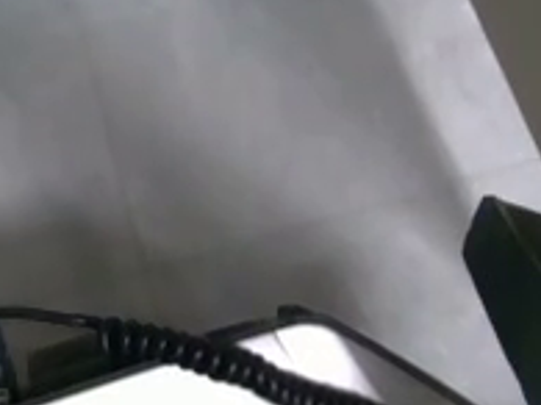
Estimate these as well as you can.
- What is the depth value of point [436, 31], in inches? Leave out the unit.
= 33.1
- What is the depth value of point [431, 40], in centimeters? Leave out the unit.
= 84.0
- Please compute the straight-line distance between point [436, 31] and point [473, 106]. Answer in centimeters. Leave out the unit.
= 7.3
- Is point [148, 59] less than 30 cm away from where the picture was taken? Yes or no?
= No.
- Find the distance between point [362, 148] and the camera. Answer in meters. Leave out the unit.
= 0.812
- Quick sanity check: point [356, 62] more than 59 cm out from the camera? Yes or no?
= Yes.
